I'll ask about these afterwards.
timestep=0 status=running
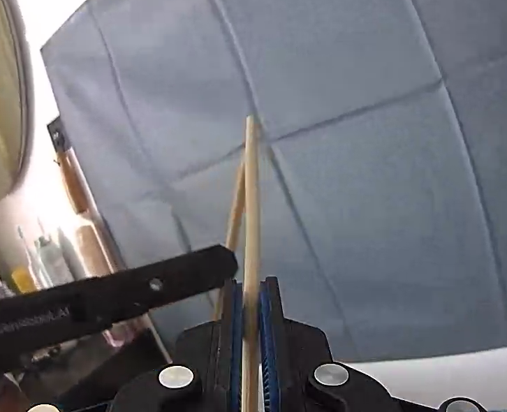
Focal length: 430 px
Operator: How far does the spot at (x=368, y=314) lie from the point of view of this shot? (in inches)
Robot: The spot at (x=368, y=314) sits about 19.3 in away.
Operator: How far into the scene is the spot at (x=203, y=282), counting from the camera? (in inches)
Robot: The camera is 7.1 in from the spot at (x=203, y=282).
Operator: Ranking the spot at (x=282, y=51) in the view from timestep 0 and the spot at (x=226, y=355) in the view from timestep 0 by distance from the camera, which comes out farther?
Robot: The spot at (x=282, y=51) in the view from timestep 0 lies farther out.
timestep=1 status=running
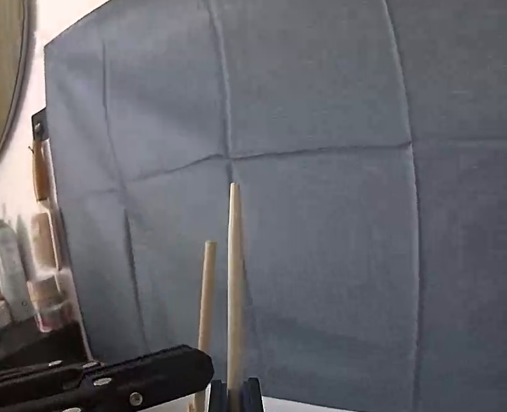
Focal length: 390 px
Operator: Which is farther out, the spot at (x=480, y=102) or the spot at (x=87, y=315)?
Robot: Farther: the spot at (x=87, y=315)
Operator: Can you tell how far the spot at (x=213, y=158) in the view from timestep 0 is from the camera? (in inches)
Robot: 21.0 in, roughly.
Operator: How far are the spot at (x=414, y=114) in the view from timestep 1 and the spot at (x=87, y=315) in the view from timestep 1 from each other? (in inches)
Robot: Around 24.2 in.
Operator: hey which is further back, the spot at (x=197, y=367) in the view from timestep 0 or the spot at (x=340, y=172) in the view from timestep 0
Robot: The spot at (x=340, y=172) in the view from timestep 0 sits farther back.
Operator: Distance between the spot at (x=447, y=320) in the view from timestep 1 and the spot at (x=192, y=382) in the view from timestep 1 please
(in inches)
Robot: Straight line: 11.9 in.
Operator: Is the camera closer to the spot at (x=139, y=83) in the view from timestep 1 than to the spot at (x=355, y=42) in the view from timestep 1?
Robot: Nope
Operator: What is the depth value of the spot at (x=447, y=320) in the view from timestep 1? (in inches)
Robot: Around 13.6 in.
